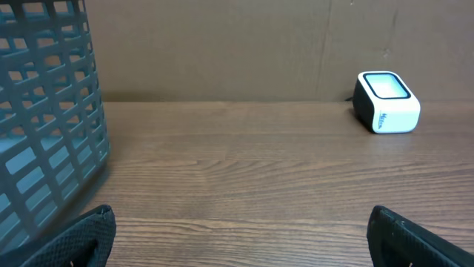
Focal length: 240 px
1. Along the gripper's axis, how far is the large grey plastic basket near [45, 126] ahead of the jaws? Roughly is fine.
0.14m.
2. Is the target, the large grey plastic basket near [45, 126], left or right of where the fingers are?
Left.
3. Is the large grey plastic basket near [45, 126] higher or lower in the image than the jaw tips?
Higher.
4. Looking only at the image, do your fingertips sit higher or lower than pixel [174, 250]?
Higher.
